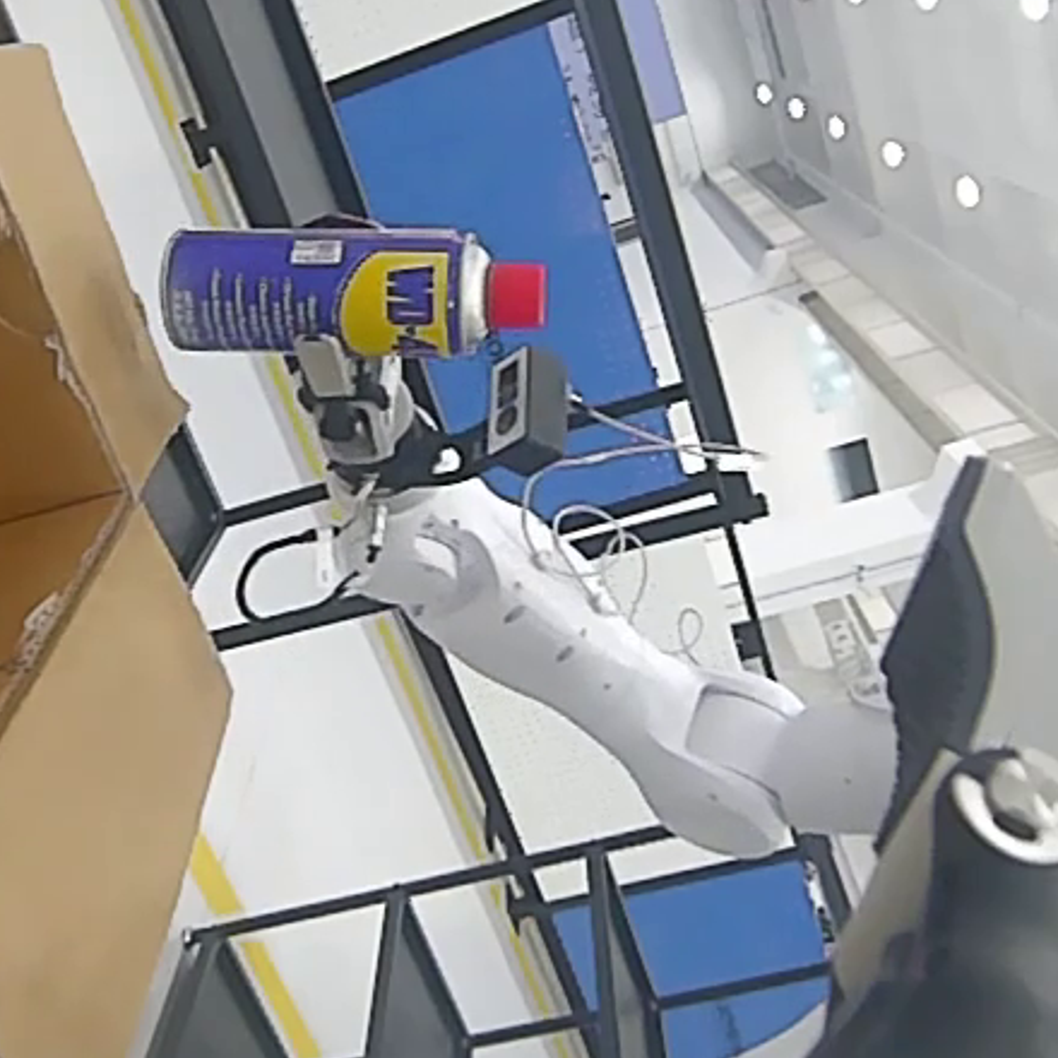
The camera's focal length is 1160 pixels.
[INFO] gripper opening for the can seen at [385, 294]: 61 mm
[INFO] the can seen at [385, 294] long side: 198 mm
